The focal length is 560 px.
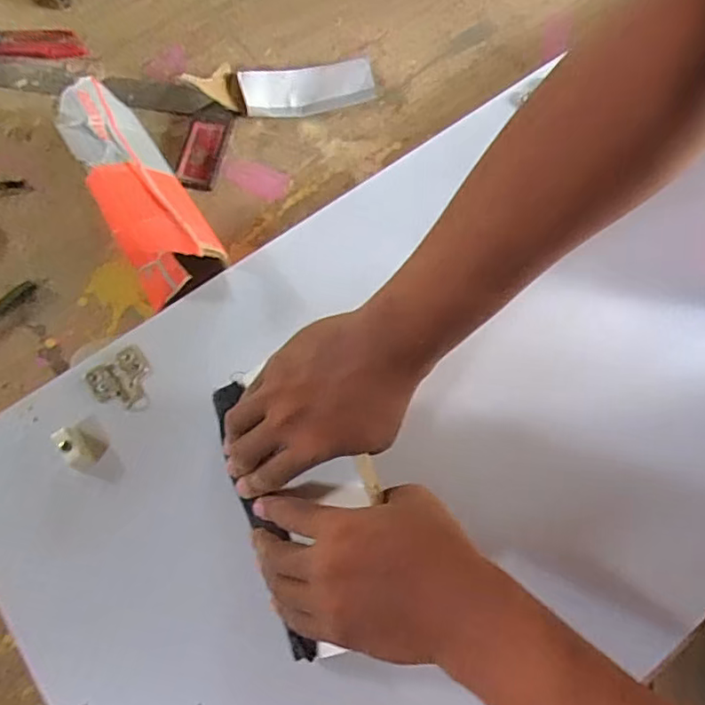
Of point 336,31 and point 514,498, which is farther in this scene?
point 336,31

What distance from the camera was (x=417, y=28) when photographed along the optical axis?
66.0cm

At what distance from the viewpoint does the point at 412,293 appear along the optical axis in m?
0.350

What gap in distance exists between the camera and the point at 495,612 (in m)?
0.310

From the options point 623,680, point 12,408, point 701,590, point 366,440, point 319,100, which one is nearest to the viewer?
point 623,680

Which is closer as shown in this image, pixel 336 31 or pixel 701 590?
pixel 701 590

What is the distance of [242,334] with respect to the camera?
514mm

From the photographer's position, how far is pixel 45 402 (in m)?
0.485

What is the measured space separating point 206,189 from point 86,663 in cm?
43.1

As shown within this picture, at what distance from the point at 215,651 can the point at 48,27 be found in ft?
2.310

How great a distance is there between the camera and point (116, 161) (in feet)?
1.618

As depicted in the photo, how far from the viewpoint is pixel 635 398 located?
0.489 metres

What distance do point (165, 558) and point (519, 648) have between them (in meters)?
0.286

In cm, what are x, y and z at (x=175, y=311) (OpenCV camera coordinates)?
(-15.9, -3.7, 50.8)

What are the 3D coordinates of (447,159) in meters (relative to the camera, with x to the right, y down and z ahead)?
(0.093, -0.189, 0.553)

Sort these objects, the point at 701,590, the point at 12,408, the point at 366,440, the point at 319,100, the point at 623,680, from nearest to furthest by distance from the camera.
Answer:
1. the point at 623,680
2. the point at 366,440
3. the point at 701,590
4. the point at 12,408
5. the point at 319,100

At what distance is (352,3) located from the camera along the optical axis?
67.5 cm

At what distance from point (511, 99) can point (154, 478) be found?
0.507m

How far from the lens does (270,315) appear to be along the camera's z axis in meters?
0.520

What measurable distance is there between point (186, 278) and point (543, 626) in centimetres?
38.5

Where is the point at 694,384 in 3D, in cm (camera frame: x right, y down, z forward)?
(29.4, 2.8, 48.6)

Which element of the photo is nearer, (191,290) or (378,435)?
(378,435)

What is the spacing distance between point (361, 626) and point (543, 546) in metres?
0.194
